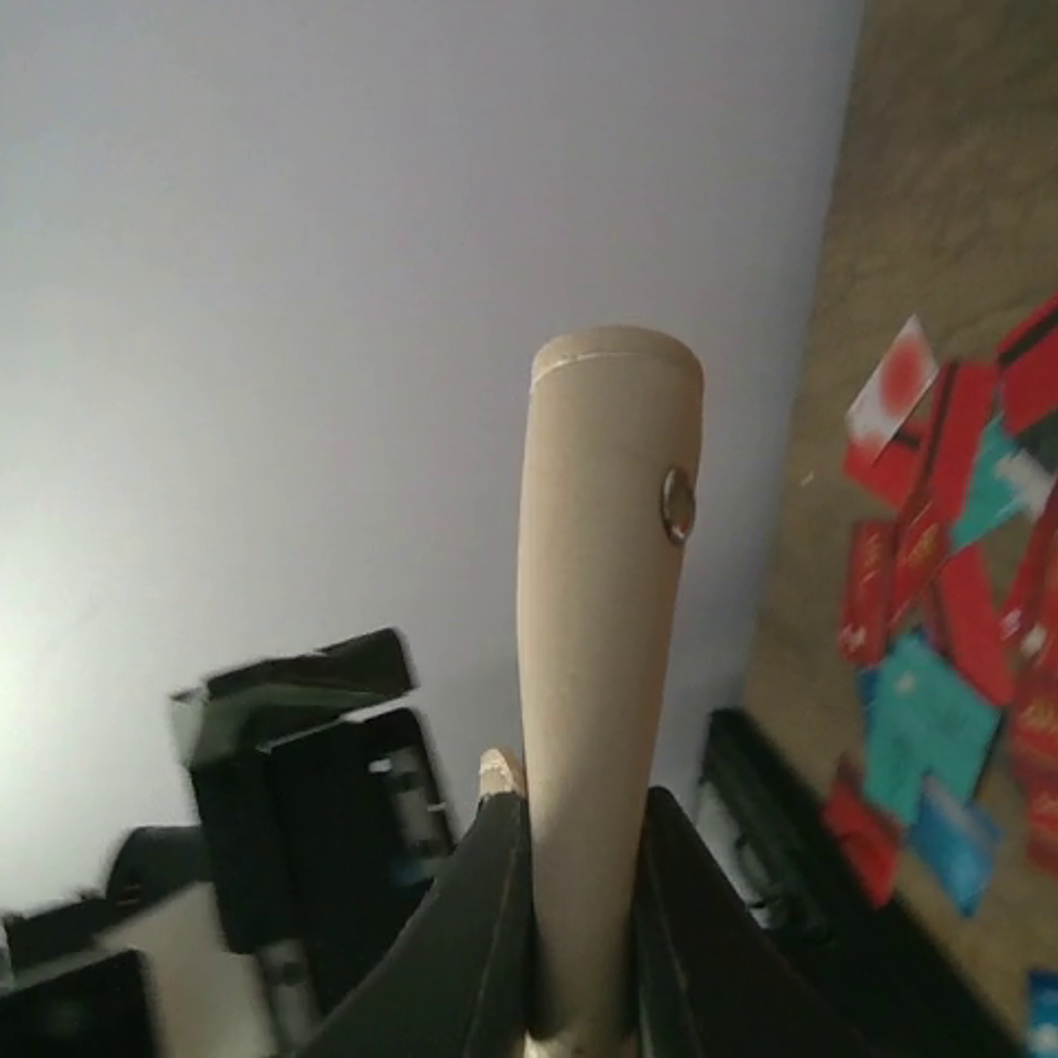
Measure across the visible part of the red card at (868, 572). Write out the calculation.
True span ~ 9.1 cm
Edges: (861, 664), (872, 522)
Span in the image = sqrt((872 - 861)**2 + (664 - 522)**2) = 142 px
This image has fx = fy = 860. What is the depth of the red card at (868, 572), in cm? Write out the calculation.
Depth = focal length * true span / span in the image = 860 * 9.1 / 142 = 55.1 cm
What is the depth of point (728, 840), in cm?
71.8
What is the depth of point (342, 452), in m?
0.712
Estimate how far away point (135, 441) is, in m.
0.683
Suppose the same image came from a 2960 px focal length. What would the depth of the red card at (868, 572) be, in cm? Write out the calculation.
Depth = focal length * true span / span in the image = 2960 * 9.1 / 142 = 189.7 cm
